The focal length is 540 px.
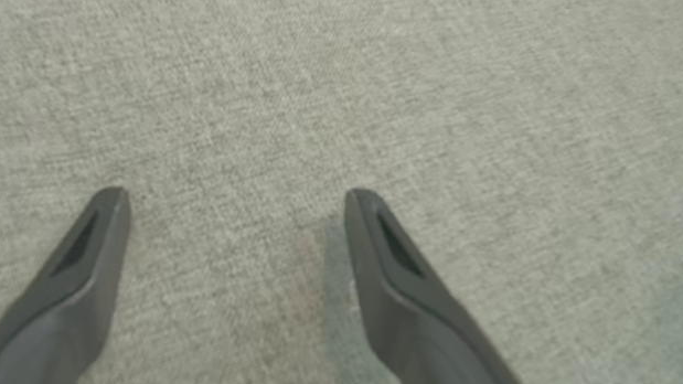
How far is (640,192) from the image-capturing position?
0.506 ft

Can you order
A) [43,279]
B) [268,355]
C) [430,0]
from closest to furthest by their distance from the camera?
[43,279], [268,355], [430,0]

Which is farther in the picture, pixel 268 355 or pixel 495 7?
pixel 495 7

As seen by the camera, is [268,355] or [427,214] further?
[427,214]

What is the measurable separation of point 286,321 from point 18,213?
5.0 centimetres

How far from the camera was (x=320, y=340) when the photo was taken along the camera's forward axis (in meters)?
0.098

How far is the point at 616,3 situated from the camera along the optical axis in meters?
0.192

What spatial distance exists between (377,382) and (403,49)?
7.9 centimetres

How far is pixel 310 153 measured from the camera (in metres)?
0.112

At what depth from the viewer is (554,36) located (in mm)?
167

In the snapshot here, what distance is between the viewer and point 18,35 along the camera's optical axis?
94mm

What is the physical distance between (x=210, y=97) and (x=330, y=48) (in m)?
0.034

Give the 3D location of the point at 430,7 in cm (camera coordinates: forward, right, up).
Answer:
(14.9, 2.3, 4.9)

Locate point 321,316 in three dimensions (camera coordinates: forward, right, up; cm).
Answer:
(10.0, -0.4, -2.2)

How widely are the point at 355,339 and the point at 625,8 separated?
154 mm

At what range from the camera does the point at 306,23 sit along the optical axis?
0.417ft

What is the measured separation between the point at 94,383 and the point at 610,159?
0.445ft

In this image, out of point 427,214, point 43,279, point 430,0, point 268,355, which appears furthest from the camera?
point 430,0

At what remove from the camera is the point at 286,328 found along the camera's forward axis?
9.6 cm

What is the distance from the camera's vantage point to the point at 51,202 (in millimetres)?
84

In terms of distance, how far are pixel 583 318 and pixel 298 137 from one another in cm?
7.2

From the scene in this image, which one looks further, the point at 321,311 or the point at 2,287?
the point at 321,311

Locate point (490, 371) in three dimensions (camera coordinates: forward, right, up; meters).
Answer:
(0.072, 0.018, -0.022)
